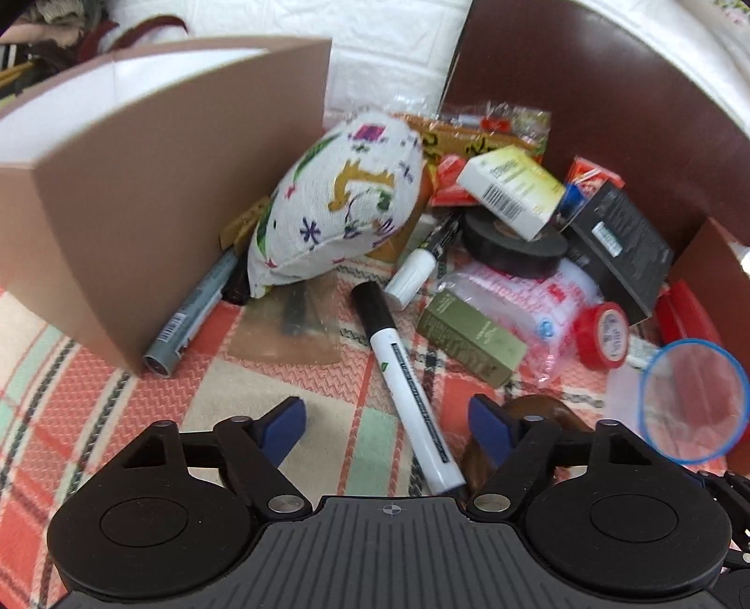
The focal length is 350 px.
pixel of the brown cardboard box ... (141, 188)
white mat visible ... no
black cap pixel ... (373, 309)
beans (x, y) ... not in frame
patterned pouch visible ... yes
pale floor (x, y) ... no pale floor in view
